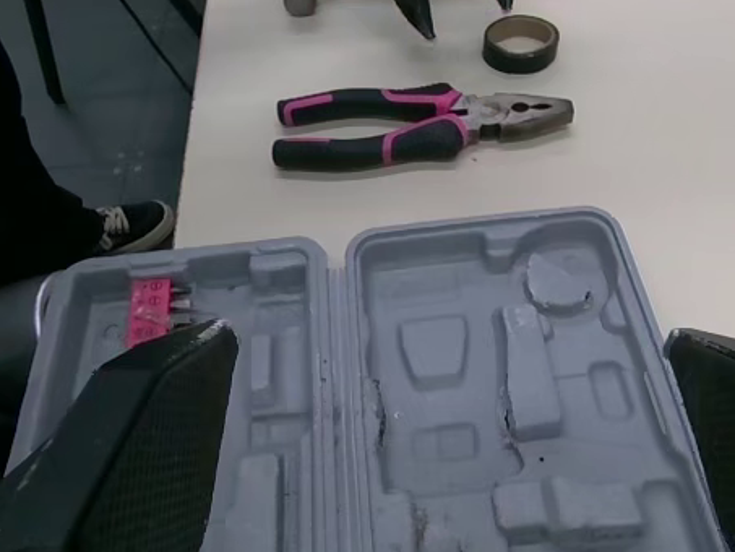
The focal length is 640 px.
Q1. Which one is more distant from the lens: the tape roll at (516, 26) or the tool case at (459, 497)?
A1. the tape roll

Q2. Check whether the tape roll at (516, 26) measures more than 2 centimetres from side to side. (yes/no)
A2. yes

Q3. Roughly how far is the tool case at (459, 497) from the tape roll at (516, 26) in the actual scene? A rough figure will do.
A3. roughly 28 centimetres

